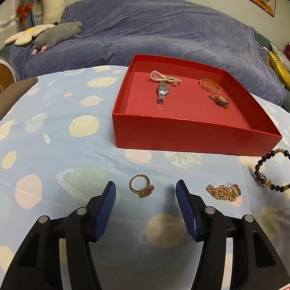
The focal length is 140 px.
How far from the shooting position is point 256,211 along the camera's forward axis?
0.11 m

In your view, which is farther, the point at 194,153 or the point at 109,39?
the point at 109,39

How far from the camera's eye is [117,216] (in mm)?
110

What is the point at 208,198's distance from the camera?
12.7cm

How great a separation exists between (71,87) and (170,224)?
305mm

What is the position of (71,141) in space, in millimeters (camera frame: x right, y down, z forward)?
(-93, -5, 159)

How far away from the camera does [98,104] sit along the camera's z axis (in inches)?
8.37

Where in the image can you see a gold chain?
(223,192)

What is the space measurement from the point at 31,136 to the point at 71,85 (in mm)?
150

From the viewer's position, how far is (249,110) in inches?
8.24

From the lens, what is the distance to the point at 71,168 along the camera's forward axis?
0.446 ft

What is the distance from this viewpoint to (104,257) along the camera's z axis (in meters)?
0.08

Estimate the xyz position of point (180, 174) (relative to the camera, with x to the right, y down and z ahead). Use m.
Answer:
(0.038, 0.032, 0.143)

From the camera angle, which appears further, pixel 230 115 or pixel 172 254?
pixel 230 115

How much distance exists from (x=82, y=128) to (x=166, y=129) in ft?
0.37

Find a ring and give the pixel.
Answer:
(141, 188)

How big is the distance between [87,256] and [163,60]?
13.84 inches

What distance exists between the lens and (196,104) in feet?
0.77

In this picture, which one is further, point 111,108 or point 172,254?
point 111,108
